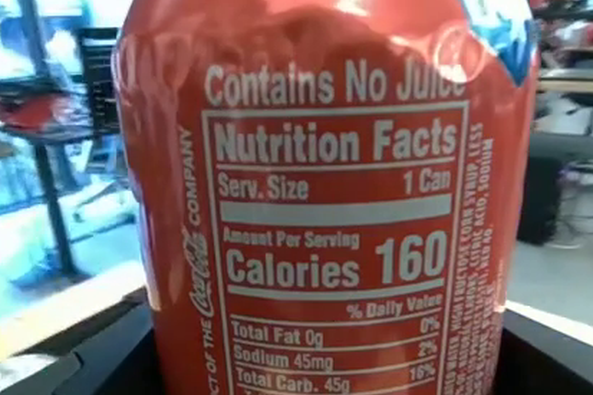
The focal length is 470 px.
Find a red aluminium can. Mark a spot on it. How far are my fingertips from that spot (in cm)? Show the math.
Where the fingertips would meet: pixel (331, 310), depth ≈ 10.9 cm
Red aluminium can: pixel (326, 89), depth ≈ 5.2 cm
Forward = object depth − fingertip depth = 5.2 − 10.9 = -5.7 cm
Right of the fingertips ≈ -0.6 cm
Down from the fingertips ≈ -3.4 cm
Total distance = √(forward² + right² + down²) = √((-5.7)² + (-0.6)² + (-3.4)²) = 6.7 cm
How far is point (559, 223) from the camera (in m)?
2.680
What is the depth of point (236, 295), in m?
0.062
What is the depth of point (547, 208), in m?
2.450
